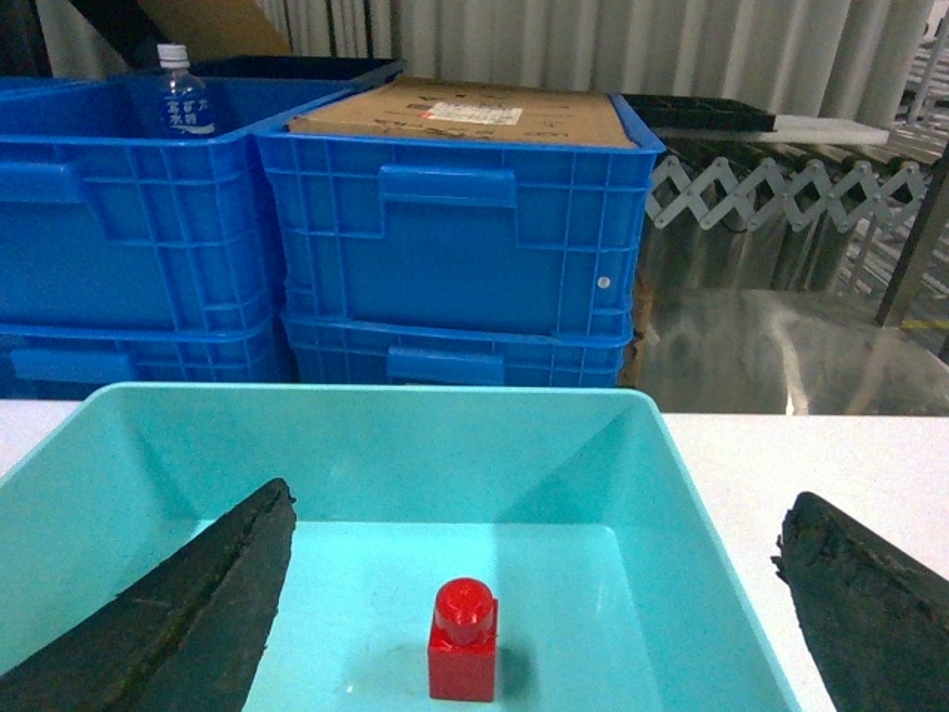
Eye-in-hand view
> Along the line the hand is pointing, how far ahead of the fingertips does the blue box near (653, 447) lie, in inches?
7.1
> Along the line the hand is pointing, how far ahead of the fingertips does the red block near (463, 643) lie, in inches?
3.5
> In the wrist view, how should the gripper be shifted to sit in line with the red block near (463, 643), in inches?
0.7 to the left, 6.5 down
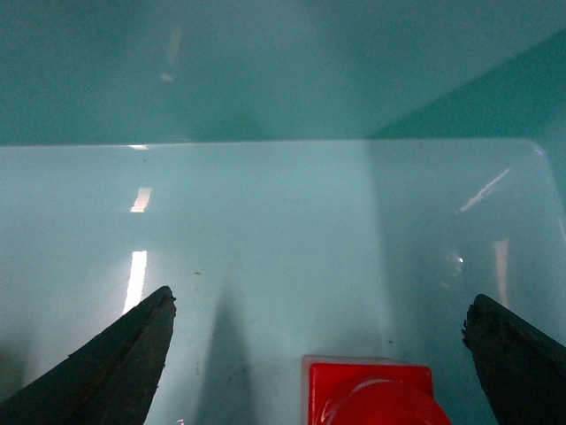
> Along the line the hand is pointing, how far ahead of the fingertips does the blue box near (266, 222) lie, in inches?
1.6
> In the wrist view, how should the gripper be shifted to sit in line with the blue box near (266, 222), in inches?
0.7 to the left, 0.1 up
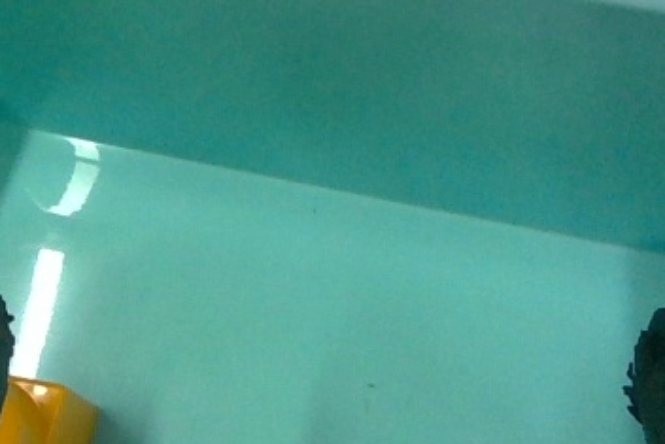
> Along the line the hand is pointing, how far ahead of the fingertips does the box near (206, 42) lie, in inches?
3.7
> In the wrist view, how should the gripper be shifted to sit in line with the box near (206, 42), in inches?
0.8 to the left, 0.1 up
